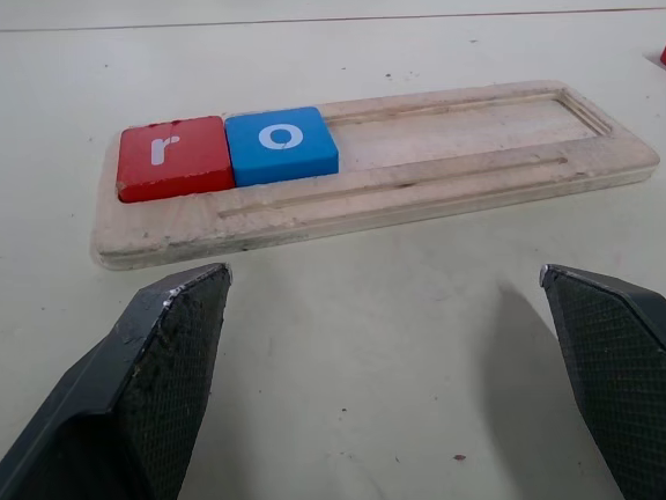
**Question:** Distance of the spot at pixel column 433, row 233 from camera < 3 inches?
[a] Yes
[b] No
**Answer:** b

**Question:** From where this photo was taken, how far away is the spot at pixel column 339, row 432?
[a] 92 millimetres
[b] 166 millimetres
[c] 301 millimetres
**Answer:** a

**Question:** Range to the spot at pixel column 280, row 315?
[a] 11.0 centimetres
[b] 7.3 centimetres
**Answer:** a

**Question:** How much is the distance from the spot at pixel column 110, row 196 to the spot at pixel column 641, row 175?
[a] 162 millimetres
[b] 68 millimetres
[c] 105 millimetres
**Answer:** a

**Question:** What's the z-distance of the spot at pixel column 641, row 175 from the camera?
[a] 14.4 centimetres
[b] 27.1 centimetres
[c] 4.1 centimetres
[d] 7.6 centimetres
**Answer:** a

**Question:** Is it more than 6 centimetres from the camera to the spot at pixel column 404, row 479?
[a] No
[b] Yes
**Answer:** b

